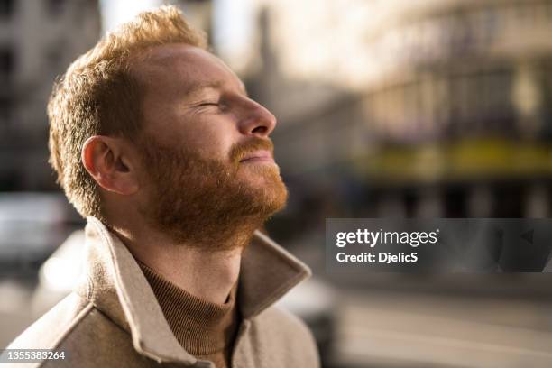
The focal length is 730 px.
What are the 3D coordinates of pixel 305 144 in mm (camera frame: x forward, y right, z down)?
(25266, 1020, -1365)

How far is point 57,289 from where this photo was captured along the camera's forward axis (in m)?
4.08

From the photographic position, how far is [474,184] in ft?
66.1

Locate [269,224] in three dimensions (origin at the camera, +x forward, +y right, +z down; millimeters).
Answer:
(15461, -144, 854)

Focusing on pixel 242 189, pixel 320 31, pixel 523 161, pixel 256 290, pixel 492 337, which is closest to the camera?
pixel 242 189

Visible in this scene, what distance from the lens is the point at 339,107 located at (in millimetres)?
24203

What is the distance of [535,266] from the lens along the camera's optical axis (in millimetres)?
1350

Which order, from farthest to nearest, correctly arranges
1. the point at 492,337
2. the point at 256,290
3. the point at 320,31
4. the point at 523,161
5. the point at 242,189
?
the point at 320,31, the point at 523,161, the point at 492,337, the point at 256,290, the point at 242,189

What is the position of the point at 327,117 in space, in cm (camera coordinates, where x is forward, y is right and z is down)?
(2512, 179, -229)

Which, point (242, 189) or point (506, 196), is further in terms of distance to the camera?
point (506, 196)

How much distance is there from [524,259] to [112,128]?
2.58 ft

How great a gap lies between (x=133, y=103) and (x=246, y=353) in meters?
0.45

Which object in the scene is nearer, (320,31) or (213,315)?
(213,315)

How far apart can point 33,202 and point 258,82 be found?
2644 centimetres

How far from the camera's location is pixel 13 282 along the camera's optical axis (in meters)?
5.49

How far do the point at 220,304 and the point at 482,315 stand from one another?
9.23 m

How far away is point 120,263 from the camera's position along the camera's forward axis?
1009 millimetres

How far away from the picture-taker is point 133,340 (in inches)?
40.4

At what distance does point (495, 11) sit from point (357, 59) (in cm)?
480

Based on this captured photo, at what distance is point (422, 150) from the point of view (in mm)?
21000

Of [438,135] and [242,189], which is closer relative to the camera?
[242,189]

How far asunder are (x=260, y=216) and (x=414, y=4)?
20.7 meters

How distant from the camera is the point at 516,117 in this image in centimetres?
1922
